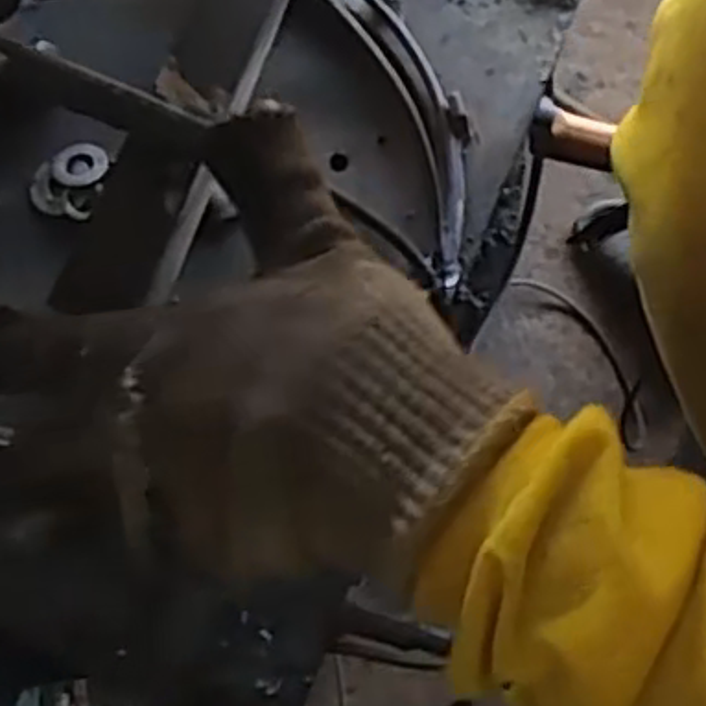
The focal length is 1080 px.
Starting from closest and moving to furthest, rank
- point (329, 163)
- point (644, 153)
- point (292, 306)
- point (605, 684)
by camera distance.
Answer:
point (605, 684) → point (292, 306) → point (644, 153) → point (329, 163)

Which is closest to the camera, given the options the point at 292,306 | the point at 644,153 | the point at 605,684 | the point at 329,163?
the point at 605,684

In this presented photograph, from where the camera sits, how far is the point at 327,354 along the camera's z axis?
0.280m

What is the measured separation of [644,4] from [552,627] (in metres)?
1.245

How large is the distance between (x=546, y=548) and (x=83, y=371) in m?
0.144

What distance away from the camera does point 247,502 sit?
29.3cm

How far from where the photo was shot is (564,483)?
0.837 feet

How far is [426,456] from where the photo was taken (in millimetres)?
262

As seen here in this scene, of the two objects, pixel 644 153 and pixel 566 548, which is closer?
pixel 566 548

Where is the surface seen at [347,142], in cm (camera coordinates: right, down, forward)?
(-0.2, -9.0, 45.6)

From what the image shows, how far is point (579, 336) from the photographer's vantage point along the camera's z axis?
50.35 inches

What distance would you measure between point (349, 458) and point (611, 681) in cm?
8.1

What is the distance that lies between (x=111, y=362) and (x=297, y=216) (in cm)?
6.8

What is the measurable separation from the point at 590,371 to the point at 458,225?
871 millimetres

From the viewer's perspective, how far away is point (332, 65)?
46.1 centimetres

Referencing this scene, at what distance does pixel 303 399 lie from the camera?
0.277 m

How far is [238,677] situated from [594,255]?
3.095ft

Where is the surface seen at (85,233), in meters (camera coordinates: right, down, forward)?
(-0.114, -0.052, 0.465)

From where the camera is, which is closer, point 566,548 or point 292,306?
point 566,548

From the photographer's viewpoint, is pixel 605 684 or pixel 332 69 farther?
pixel 332 69

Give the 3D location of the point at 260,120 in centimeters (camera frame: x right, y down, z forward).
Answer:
(-2.7, -7.0, 32.2)

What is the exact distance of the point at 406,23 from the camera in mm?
456

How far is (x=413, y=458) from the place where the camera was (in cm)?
26.3
